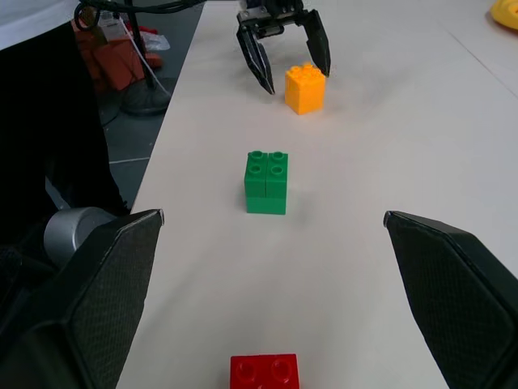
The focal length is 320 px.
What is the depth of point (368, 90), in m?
0.37
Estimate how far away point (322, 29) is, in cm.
34.4
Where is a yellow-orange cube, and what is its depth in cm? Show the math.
Pixel: (306, 80)
Edges: (304, 113), (306, 63)
Size in pixels = √((306 - 304)² + (113 - 63)²) = 50 px
Real size ≈ 4.9 cm
Depth = focal length × real size / size in pixels = 320 × 4.9 / 50 = 31.4 cm
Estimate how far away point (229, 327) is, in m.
0.19
